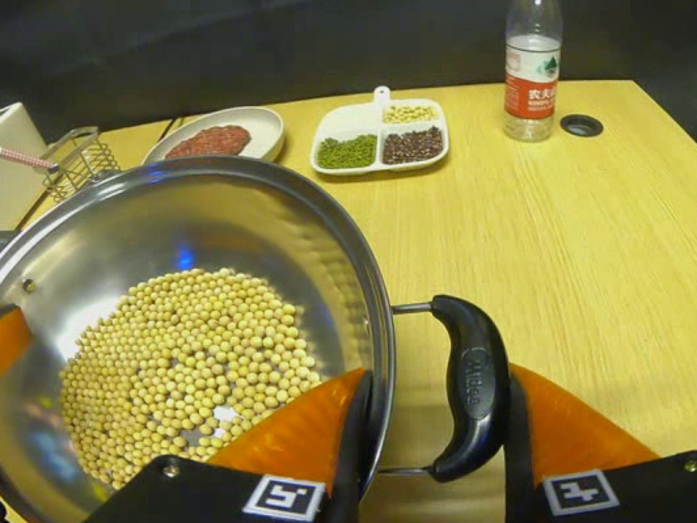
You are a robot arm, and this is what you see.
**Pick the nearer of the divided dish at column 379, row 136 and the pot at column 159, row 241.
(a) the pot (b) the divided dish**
a

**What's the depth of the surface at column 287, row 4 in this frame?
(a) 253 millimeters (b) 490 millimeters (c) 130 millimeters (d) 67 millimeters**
b

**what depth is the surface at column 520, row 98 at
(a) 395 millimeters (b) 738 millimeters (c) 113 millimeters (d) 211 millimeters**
a

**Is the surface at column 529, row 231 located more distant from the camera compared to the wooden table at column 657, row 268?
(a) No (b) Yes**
b

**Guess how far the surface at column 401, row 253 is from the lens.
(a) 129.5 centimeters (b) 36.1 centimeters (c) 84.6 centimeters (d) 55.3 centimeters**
b

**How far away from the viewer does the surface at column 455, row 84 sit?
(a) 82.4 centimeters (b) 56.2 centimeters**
b

